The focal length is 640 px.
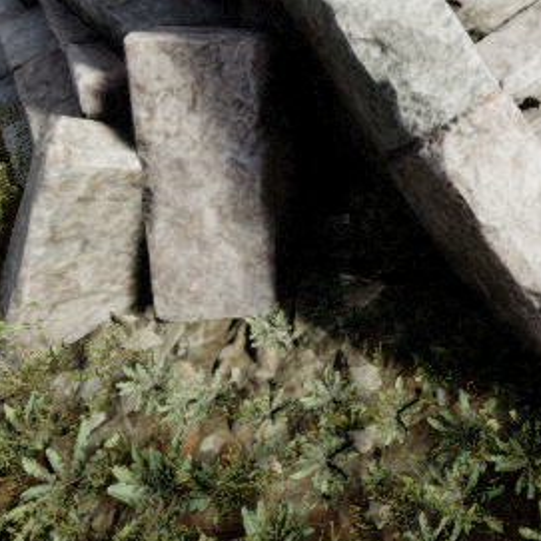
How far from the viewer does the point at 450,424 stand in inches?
81.1

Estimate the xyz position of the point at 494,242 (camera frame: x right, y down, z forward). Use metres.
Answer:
(0.63, -0.08, 1.72)

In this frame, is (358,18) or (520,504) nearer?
(358,18)

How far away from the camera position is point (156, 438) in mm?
2465

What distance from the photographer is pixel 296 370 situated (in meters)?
2.39

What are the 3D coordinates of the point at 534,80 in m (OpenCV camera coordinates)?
(0.81, -0.58, 1.80)

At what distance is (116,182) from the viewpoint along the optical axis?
97.1 inches

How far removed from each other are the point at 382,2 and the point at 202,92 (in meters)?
0.80

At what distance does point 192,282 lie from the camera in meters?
2.62

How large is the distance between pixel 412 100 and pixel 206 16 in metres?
1.34

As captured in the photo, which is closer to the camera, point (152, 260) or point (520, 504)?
point (520, 504)

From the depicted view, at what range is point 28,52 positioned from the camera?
3.49m

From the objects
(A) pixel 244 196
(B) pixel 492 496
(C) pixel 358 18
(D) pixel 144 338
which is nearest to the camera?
(C) pixel 358 18

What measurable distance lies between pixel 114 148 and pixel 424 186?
46.9 inches

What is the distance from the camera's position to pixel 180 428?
2.37 metres

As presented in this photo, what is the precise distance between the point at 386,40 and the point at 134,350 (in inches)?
62.8

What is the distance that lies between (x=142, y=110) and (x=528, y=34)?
1383mm

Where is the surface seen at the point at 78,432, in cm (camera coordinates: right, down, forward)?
(-66, 55, 261)

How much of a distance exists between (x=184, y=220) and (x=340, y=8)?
1098mm

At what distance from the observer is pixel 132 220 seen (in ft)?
8.55

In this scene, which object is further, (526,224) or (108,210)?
(108,210)

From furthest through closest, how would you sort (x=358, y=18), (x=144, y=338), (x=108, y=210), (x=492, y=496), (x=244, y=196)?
1. (x=144, y=338)
2. (x=108, y=210)
3. (x=244, y=196)
4. (x=492, y=496)
5. (x=358, y=18)

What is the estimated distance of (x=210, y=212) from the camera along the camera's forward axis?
245 cm
